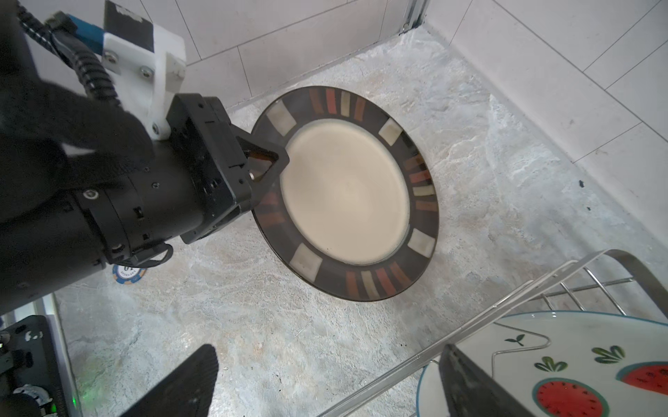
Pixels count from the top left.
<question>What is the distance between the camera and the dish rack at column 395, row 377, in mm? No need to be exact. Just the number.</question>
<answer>269</answer>
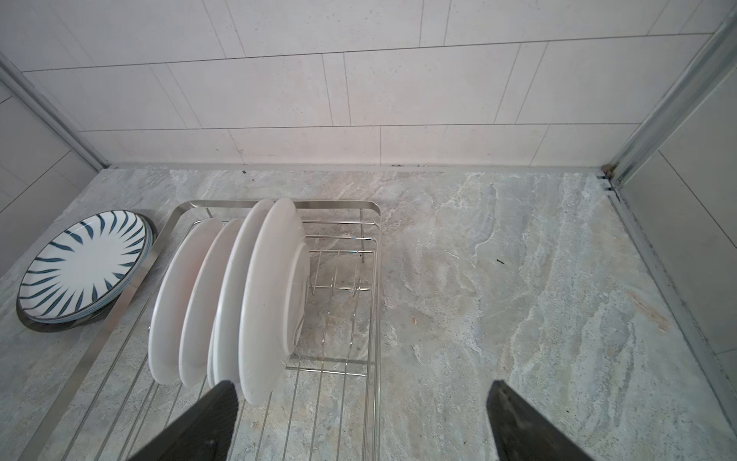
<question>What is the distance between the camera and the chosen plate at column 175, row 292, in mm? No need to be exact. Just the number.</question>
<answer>238</answer>
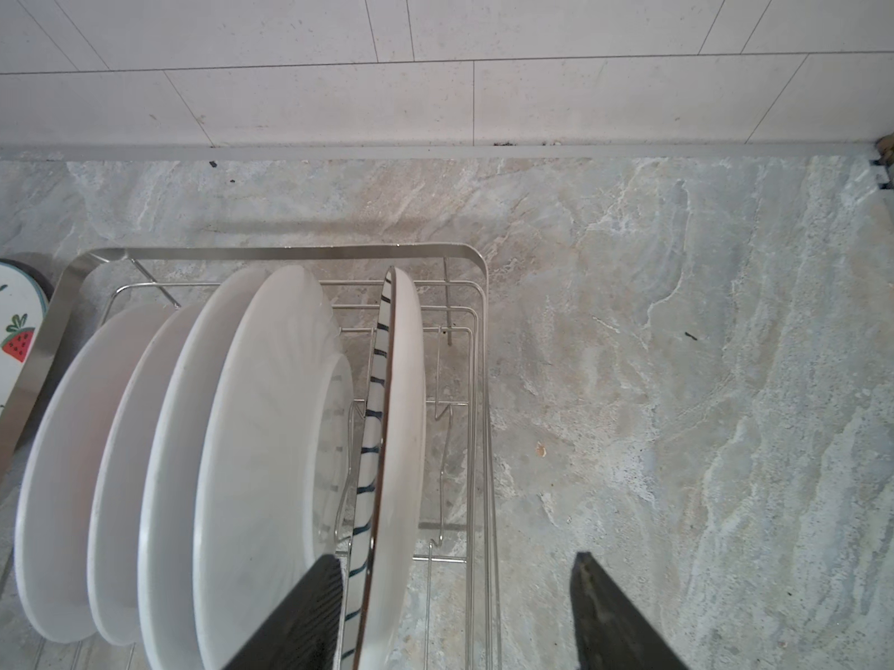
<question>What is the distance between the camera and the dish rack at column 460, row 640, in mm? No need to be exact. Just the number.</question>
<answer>277</answer>
